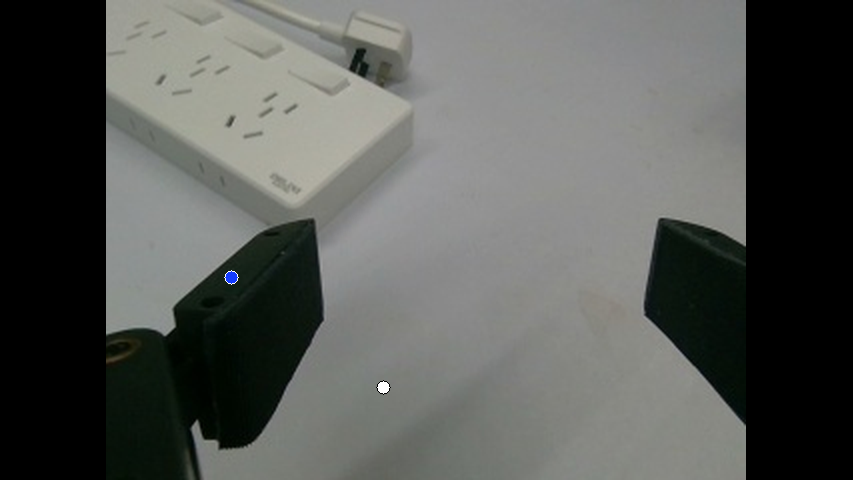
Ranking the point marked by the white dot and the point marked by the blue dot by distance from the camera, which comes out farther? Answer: point marked by the white dot
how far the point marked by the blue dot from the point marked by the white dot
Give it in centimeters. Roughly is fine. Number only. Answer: 9
